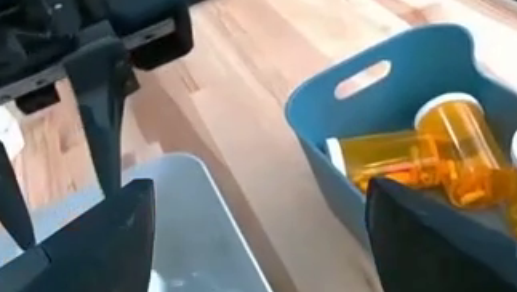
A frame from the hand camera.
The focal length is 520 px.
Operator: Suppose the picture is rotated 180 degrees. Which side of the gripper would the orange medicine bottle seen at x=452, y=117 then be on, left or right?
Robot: Left
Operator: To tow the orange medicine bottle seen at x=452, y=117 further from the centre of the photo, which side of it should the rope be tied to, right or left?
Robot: Right
